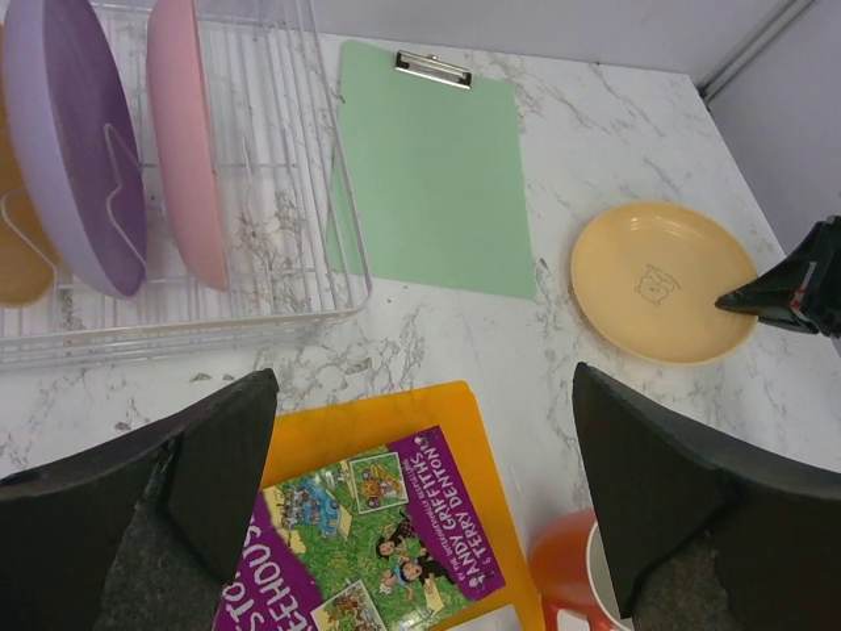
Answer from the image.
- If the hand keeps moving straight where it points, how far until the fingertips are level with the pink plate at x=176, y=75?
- About 18.8 centimeters.
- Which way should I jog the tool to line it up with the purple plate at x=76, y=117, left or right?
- It's left for the purple plate at x=76, y=117.
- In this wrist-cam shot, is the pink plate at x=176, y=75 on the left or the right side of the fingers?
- Confirmed: left.
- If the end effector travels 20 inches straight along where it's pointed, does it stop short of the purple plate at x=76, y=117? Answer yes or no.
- No.
